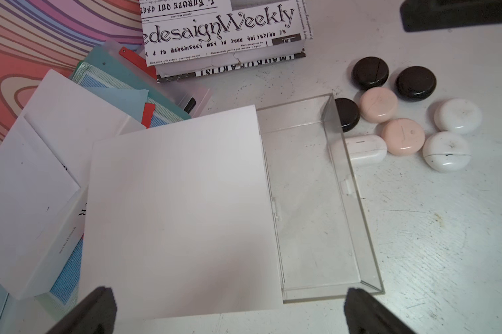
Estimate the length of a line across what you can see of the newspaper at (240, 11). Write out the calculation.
Physical size ≈ 24.8 cm
Opposite edges: (142, 22), (304, 5)
Size in the image = √((304 - 142)² + (22 - 5)²) = 163 px
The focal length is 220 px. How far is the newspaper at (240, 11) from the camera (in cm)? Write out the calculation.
Distance = focal length × physical size / size in the image = 220 × 24.8 / 163 = 33.5 cm
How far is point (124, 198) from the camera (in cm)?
20.3
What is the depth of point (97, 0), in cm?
38.7
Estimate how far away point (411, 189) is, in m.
0.291
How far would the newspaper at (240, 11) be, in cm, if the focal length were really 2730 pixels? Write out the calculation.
Distance = focal length × physical size / size in the image = 2730 × 24.8 / 163 = 415.4 cm
